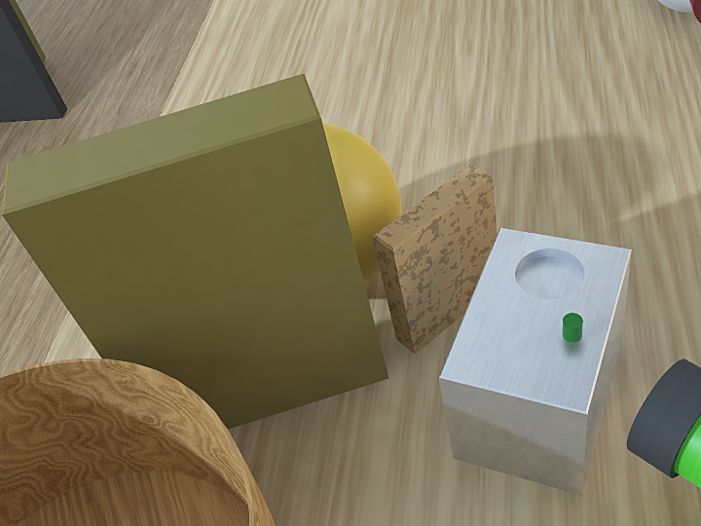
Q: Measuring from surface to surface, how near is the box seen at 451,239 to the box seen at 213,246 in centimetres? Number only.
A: 0.7
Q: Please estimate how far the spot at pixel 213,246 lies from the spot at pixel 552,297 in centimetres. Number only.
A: 10.3
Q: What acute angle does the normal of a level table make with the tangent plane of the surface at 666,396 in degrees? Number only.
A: 71
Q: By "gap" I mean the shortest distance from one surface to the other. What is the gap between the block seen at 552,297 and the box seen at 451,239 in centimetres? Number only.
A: 1.2
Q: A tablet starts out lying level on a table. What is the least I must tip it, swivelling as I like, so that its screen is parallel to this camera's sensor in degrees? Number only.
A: 44
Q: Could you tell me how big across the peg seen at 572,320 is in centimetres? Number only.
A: 0.5
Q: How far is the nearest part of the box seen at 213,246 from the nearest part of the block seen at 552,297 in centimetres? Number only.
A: 3.2
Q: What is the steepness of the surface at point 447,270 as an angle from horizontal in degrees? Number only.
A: 90
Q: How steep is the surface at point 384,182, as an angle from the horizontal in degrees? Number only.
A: 63
